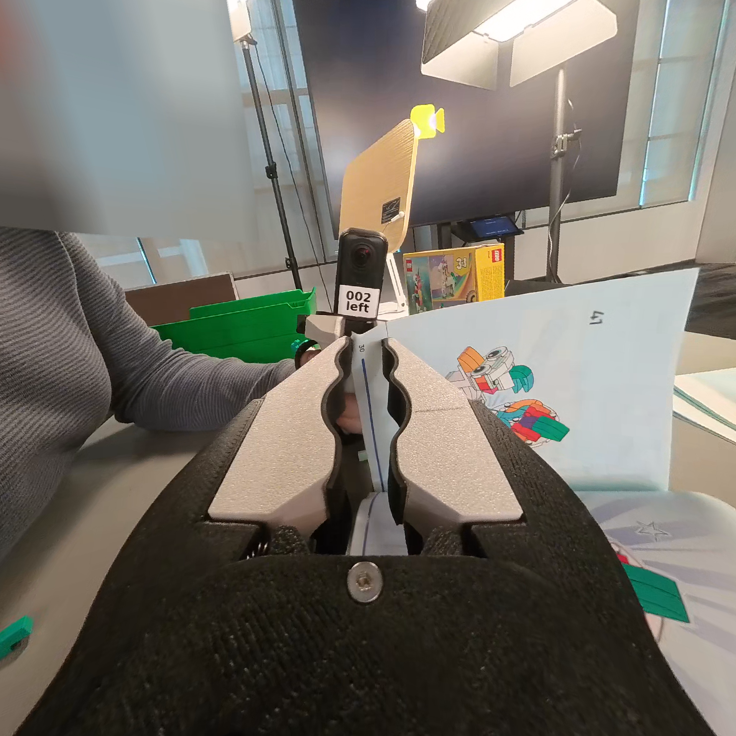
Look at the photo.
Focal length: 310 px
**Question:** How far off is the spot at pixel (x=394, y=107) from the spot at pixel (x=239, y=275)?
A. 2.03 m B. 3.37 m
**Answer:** A

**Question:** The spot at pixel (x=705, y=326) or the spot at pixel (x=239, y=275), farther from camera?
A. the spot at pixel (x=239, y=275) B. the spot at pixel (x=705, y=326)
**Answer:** A

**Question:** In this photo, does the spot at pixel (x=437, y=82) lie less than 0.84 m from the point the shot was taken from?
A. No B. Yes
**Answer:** A

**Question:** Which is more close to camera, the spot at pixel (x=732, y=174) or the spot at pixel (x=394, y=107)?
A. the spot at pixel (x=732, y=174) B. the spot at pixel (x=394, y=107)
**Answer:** B

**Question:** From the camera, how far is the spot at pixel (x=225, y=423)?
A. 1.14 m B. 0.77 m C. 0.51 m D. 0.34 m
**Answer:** D

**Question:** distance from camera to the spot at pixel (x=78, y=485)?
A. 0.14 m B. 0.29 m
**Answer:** B

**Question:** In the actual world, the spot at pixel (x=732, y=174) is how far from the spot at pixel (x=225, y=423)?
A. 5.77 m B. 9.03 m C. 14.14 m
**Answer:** A

